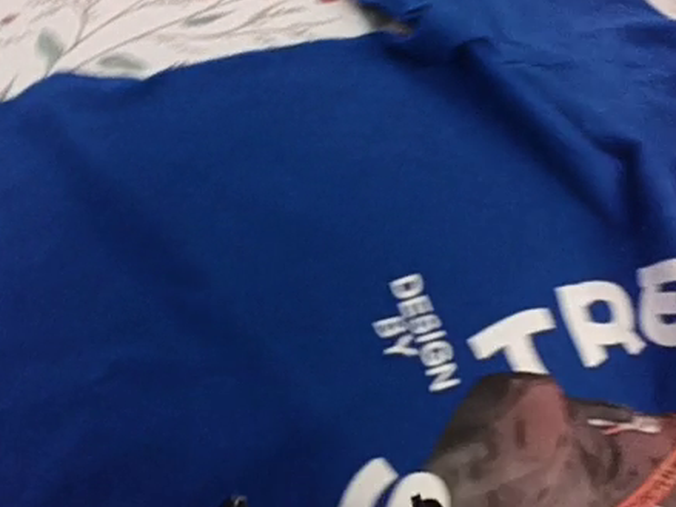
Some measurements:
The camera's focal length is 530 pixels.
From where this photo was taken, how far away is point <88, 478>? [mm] 121 millimeters
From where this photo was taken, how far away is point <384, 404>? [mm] 139 millimeters
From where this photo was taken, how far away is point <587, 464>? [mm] 135 millimeters
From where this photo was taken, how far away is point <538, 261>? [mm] 164 millimeters
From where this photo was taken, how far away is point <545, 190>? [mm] 177 millimeters
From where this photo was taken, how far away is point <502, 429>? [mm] 139 millimeters
